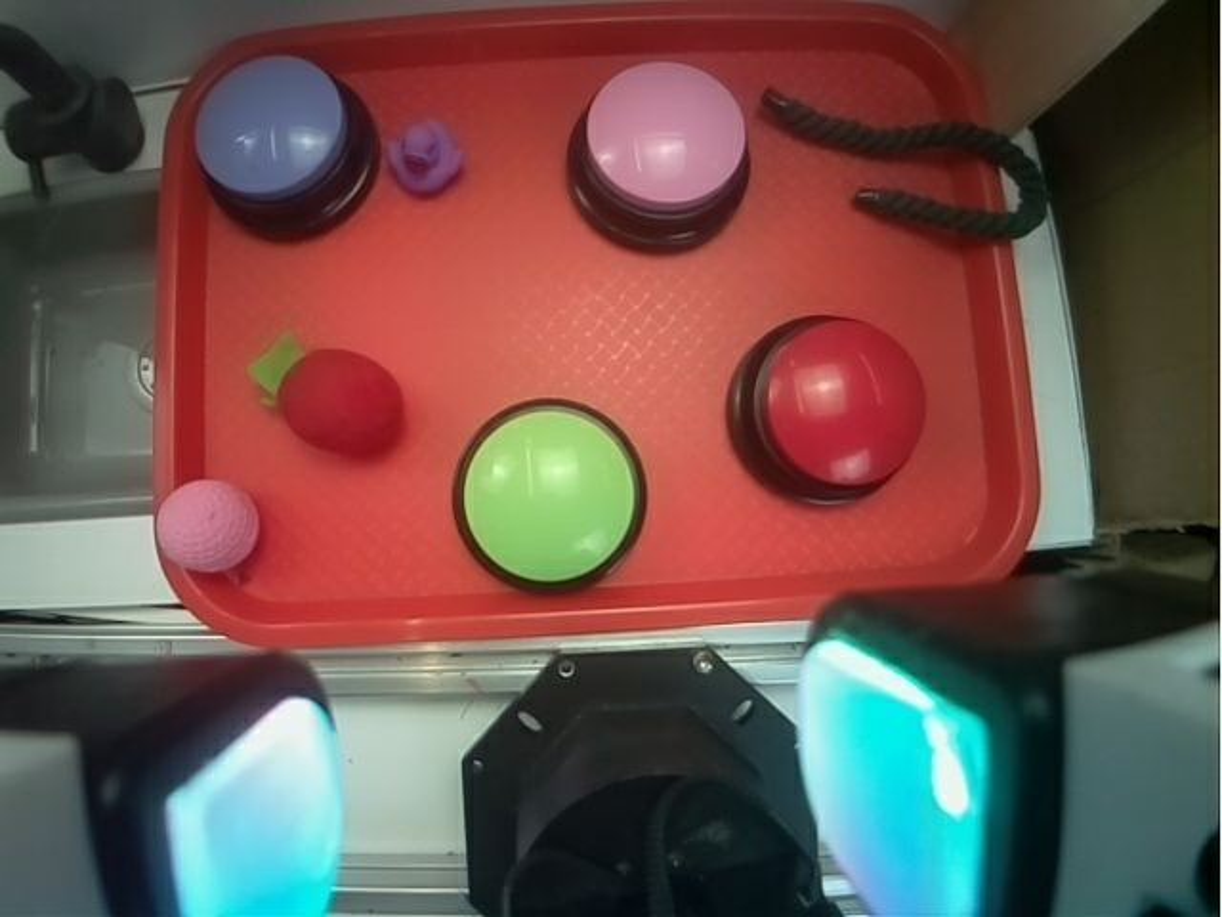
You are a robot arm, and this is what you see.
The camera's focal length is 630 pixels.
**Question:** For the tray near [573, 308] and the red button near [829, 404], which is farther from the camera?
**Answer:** The tray

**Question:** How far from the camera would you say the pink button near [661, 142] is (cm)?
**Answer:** About 28.5 cm

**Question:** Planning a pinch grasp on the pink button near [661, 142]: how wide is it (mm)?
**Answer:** About 75 mm

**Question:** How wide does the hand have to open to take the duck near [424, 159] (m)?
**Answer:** About 0.033 m

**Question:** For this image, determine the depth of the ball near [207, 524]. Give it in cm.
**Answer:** About 26.3 cm

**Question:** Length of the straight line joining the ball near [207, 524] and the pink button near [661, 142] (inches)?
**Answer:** About 10.4 in

